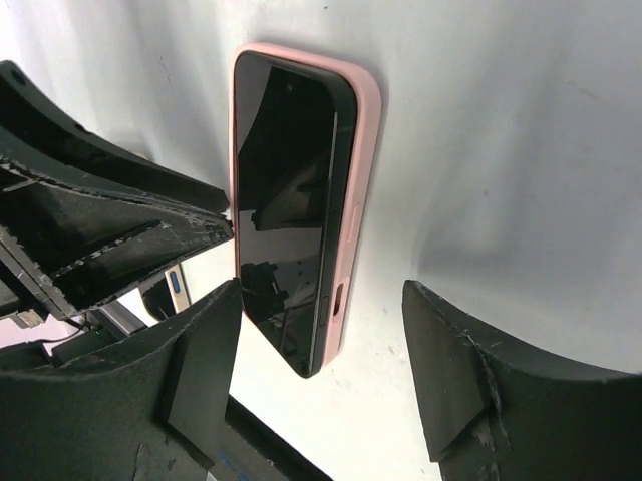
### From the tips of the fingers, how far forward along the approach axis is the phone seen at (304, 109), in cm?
4.3 centimetres

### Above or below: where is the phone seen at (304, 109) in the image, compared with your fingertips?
above

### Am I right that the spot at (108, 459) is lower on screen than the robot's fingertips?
yes

